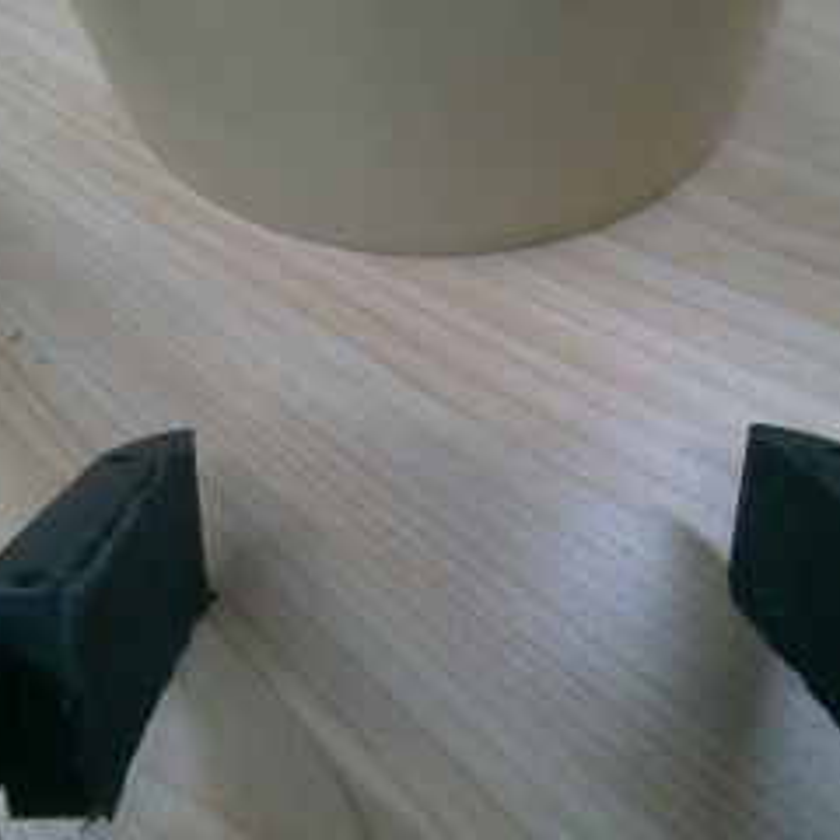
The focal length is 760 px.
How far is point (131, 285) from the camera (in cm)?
12.9
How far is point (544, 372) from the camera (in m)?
0.120
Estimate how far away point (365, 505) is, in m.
0.109
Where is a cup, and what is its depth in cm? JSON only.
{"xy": [404, 127], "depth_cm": 11.0}
